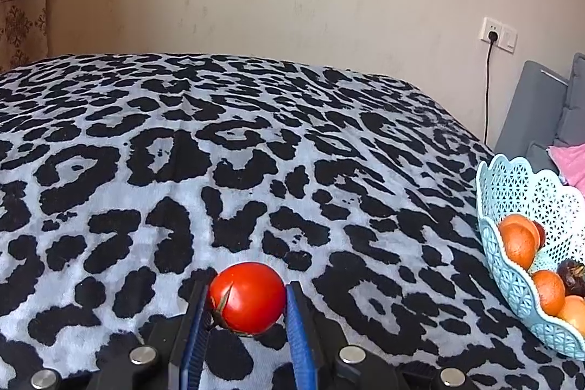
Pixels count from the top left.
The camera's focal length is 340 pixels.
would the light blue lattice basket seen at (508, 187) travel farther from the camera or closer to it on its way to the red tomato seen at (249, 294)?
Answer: closer
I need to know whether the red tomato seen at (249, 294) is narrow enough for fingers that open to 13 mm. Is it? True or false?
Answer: False.
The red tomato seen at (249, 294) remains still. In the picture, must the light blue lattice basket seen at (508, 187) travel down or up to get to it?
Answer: down
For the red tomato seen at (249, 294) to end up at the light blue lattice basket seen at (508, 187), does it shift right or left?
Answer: right
